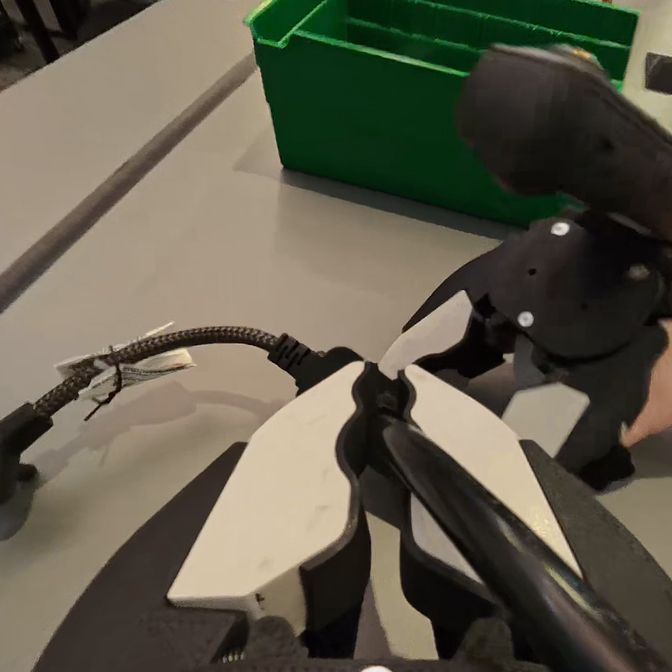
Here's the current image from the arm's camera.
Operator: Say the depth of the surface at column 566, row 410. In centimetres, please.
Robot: 14.8 cm.
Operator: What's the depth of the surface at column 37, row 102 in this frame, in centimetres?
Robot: 46.1 cm.
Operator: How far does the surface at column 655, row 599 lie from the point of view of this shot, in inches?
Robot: 2.1 in.
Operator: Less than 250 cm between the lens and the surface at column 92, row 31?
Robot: Yes.
